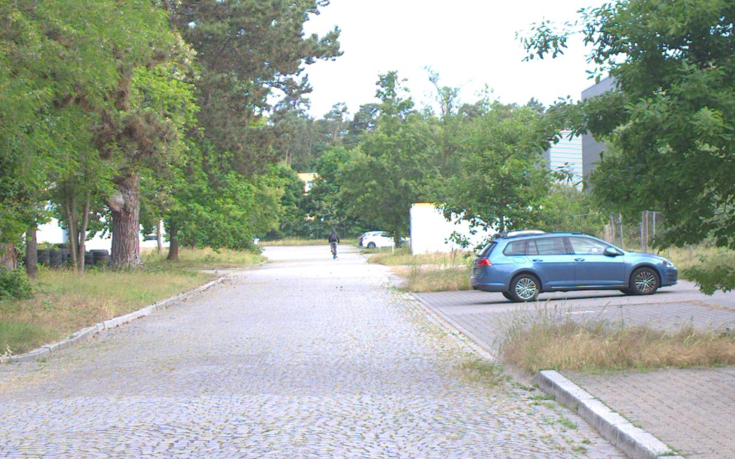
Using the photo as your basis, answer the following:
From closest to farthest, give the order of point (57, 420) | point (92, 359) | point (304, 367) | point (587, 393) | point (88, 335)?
1. point (57, 420)
2. point (587, 393)
3. point (304, 367)
4. point (92, 359)
5. point (88, 335)

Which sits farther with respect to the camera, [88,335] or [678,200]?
[88,335]

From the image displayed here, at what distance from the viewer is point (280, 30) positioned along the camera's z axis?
186 ft

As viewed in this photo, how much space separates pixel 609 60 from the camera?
21195 millimetres

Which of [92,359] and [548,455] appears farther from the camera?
[92,359]

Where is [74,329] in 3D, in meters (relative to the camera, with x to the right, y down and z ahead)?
(-4.47, 1.52, 28.98)

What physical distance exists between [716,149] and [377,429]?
8839 millimetres

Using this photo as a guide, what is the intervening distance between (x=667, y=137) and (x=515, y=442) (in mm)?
8127

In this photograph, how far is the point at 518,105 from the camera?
52.7m

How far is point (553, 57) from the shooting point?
70.9ft

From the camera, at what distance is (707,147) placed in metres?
20.2

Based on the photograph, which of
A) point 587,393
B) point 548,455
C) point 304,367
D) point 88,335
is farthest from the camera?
point 88,335

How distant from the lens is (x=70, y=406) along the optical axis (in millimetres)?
17006

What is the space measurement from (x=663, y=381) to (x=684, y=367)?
1136 millimetres

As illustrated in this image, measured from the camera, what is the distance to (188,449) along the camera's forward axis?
1353 centimetres

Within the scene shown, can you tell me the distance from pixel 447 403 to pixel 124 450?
4511mm

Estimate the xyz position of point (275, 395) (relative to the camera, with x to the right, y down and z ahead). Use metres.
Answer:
(-0.87, 1.55, 17.90)

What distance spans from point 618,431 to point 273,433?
2.62 m

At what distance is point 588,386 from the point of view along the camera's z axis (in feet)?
57.6

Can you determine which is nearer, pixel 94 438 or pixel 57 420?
pixel 94 438

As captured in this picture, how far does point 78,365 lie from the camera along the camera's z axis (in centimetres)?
2362

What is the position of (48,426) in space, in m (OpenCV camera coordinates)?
(-2.63, 1.62, 15.69)

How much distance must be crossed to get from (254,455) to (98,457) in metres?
1.07
